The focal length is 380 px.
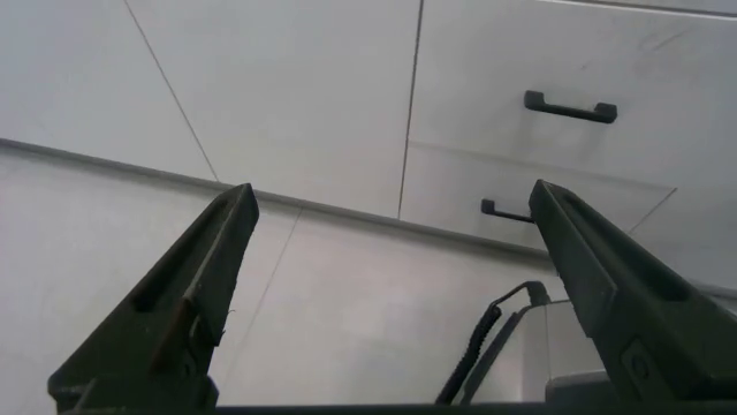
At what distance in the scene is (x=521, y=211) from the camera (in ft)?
2.154

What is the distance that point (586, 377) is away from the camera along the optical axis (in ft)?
1.566

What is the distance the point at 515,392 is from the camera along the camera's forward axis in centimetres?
48.1
